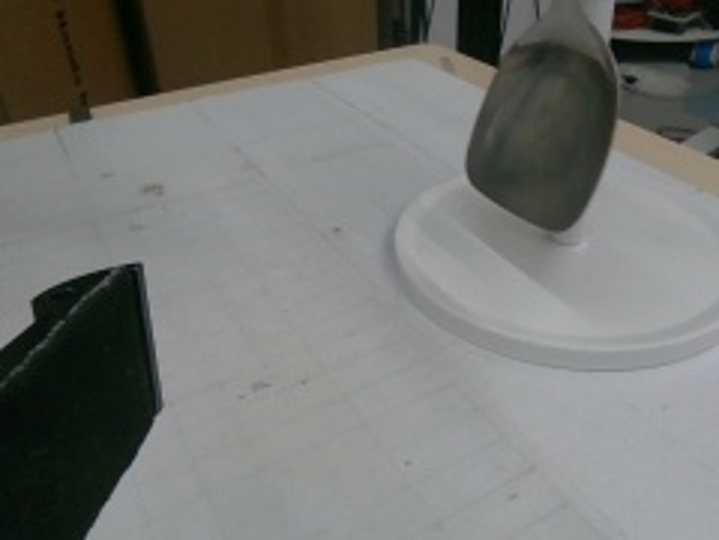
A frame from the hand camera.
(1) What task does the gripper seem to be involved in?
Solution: Handling a hanging kitchen utensil
(2) The surface at <408, 112> — depth? Tell me briefly.
Solution: I'd estimate 615mm.
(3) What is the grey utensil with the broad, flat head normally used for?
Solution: It is normally used for turning, stirring or scooping food while cooking.
(4) Note to self: check how much farther the surface at <627, 112> is from the camera than the spatula blade @ <543, 112>. Tell me briefly.
Solution: Depth difference is 2397mm.
(5) Which one is more distant from the lens: the surface at <615, 493> or the surface at <40, 67>? Tell me briefly.
Solution: The surface at <40, 67> is the more distant one.
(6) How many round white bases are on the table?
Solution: Just one
